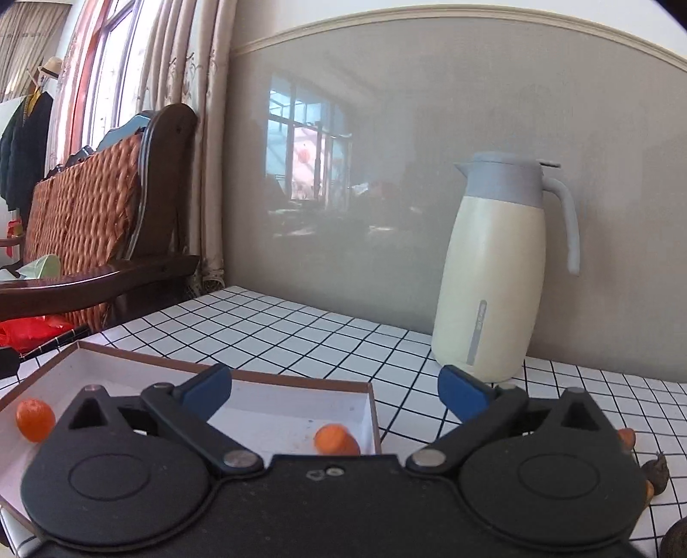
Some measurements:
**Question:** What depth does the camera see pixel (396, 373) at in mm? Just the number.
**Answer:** 376

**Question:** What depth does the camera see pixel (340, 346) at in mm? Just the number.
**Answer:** 438

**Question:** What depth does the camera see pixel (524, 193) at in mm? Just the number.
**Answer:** 298

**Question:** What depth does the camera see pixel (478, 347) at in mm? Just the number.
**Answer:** 340

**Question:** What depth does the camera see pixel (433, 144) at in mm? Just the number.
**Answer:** 447

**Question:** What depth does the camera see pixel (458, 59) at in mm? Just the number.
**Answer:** 385

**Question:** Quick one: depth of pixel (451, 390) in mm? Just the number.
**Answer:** 117

